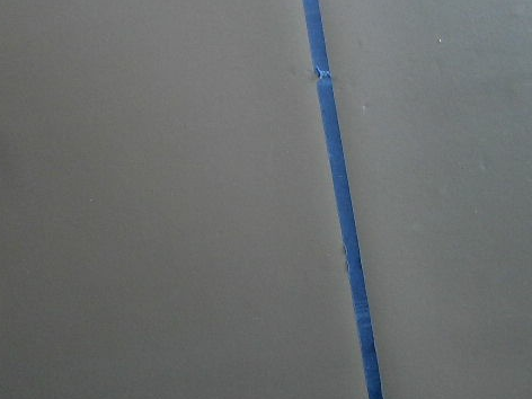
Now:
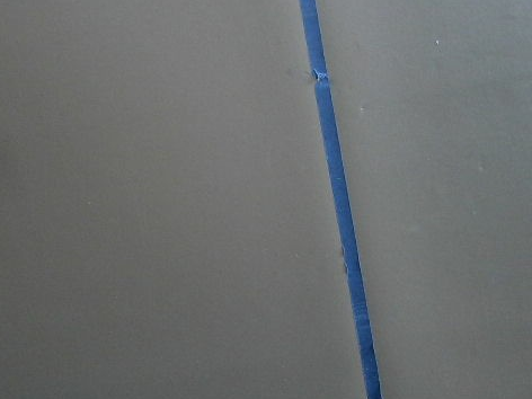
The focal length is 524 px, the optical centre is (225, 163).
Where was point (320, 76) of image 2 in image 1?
[323, 73]
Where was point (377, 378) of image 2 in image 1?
[377, 376]
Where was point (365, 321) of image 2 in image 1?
[366, 320]
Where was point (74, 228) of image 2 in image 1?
[76, 225]
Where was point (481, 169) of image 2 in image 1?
[483, 168]
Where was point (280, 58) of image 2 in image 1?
[282, 55]
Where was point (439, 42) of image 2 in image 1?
[441, 40]
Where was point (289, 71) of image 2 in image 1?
[291, 69]
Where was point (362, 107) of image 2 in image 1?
[364, 105]
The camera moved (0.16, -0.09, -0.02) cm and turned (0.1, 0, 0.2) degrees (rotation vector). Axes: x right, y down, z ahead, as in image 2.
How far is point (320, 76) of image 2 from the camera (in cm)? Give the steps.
Match in image 1: (323, 73)
Lens distortion: small
Without the rotation = (323, 73) rotated by (-0.1, 0, -0.2) degrees = (323, 74)
Shift in x = 323 − 320 = 3 px, too small to triangulate
Depth by eye ≈ 34.3 cm
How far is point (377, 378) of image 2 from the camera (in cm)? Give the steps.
Match in image 1: (377, 376)
Lens distortion: small
Without the rotation = (377, 376) rotated by (-0.1, 0, -0.2) degrees = (378, 377)
Shift in x = 378 − 377 = 1 px, too small to triangulate
Depth by eye ≈ 36.4 cm
